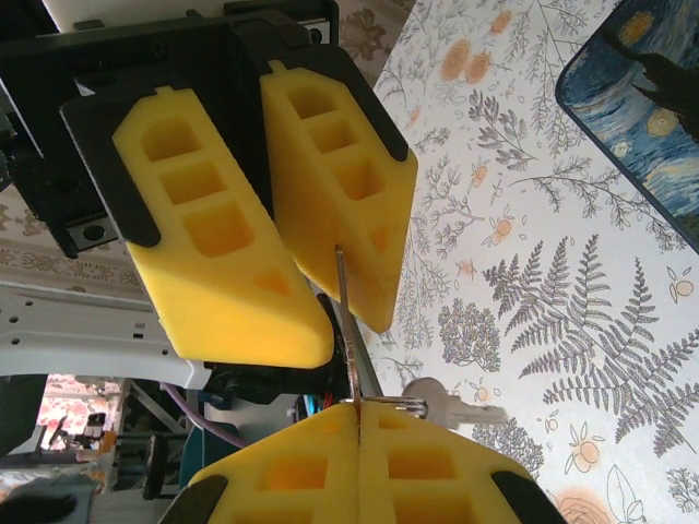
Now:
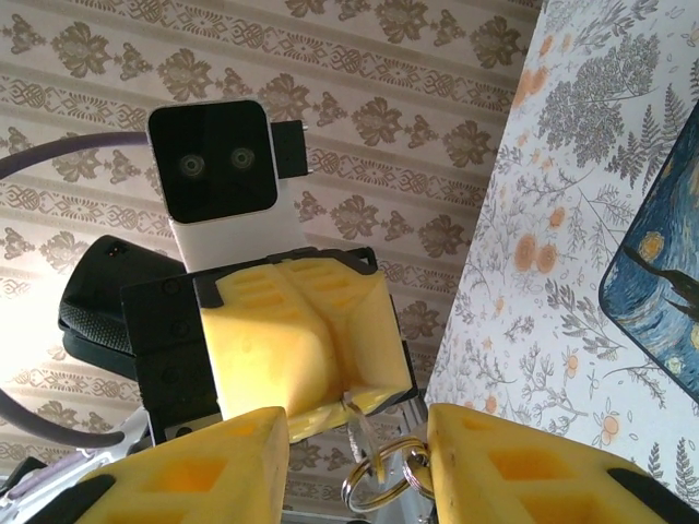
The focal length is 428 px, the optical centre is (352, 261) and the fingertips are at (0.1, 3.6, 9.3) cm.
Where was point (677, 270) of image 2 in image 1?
[657, 53]
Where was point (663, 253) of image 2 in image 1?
[647, 35]
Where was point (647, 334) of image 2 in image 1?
[600, 121]
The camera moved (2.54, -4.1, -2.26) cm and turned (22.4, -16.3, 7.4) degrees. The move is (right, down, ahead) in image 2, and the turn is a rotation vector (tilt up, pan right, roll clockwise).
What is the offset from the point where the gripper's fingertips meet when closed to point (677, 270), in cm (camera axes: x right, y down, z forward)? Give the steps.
In image 1: (657, 53)
Lens distortion: small
With the camera's turn undone = (657, 53) rotated by (-22.4, 16.3, -7.4) degrees = (800, 158)
Disparity in x = 800 - 677 = 123 px
Pixels from centre = 800 - 352 = 448 px
Depth = (focal length · move right - pixels from centre · move ahead) / disparity = (428 · 2.54 - 448 · (-2.26)) / 123 = (1087.12 - (-1012.48)) / 123 = 2099.6 / 123 = 17.1 cm
Right of the camera ≈ 13.2 cm
Down from the camera ≈ 0.3 cm
Offset = (right, down, depth) - fingertips = (13.2, 0.3, 17.1) - (0.1, 3.6, 9.3) = (13.1, -3.3, 7.8) cm
Would closing now pinch that exact spot? no
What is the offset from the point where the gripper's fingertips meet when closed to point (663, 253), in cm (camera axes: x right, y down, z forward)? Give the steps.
In image 1: (647, 35)
Lens distortion: small
With the camera's turn undone = (647, 35) rotated by (-22.4, 16.3, -7.4) degrees = (778, 145)
Disparity in x = 778 - 663 = 115 px
Pixels from centre = 778 - 352 = 426 px
Depth = (focal length · move right - pixels from centre · move ahead) / disparity = (428 · 2.54 - 426 · (-2.26)) / 115 = (1087.12 - (-962.76)) / 115 = 2049.88 / 115 = 17.8 cm
Right of the camera ≈ 13.1 cm
Down from the camera ≈ -0.3 cm
Offset = (right, down, depth) - fingertips = (13.1, -0.3, 17.8) - (0.1, 3.6, 9.3) = (13.0, -3.9, 8.5) cm
Would closing now pinch that exact spot? no
